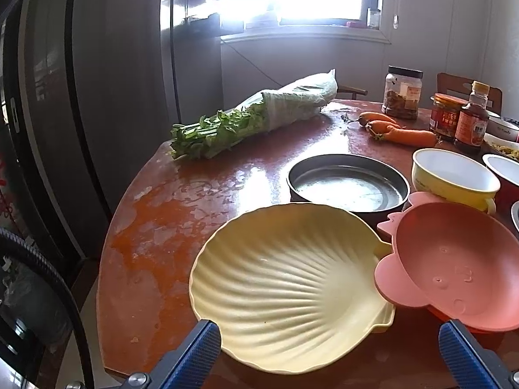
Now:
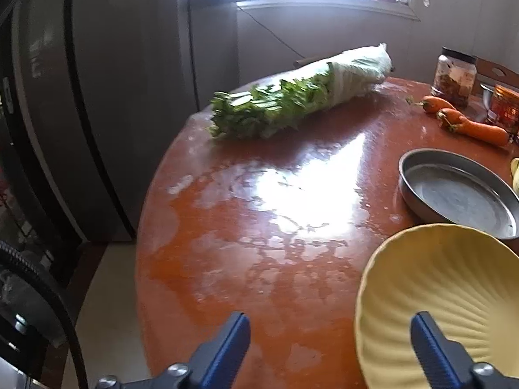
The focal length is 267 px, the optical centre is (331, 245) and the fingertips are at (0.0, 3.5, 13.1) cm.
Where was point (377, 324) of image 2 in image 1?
[212, 275]
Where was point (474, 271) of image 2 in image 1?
[326, 239]
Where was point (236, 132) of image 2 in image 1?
[189, 155]
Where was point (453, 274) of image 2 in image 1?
[301, 242]
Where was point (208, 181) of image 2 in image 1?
[161, 189]
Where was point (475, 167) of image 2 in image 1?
[374, 164]
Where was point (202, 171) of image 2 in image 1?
[159, 183]
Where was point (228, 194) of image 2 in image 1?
[171, 197]
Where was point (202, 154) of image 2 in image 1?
[162, 172]
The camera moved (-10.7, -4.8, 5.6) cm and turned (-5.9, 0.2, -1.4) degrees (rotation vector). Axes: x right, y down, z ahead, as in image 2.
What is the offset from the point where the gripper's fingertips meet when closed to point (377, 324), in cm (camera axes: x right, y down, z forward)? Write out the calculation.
In image 1: (212, 275)
Lens distortion: small
Without the rotation = (212, 275) rotated by (5.9, -0.2, 1.4) degrees = (211, 244)
Parallax in x = 211 - 377 = -166 px
Pixels from centre = 211 - 331 = -120 px
Depth = (focal length * move right - pixels from centre * move ahead) / parallax = (267 * (-10.7) - (-120) * 5.6) / (-166) = (-2856.9 - (-672)) / (-166) = -2184.9 / (-166) = 13.2 cm
Right of the camera: about 2.4 cm
Down from the camera: about 4.1 cm
From the fingertips = (right, down, depth) - fingertips = (2.4, 4.1, 13.2) - (0.0, 3.5, 13.1) = (2.4, 0.6, 0.1) cm
Between the fingers? maybe
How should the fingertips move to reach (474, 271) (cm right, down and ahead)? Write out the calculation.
In image 1: (326, 239)
Lens distortion: too large to triangulate
Depth by eye: about 16.8 cm
Right of the camera: about 10.0 cm
Down from the camera: about 1.9 cm
From the fingertips = (right, down, depth) - fingertips = (10.0, 1.9, 16.8) - (0.0, 3.5, 13.1) = (10.0, -1.6, 3.7) cm
Between the fingers? no
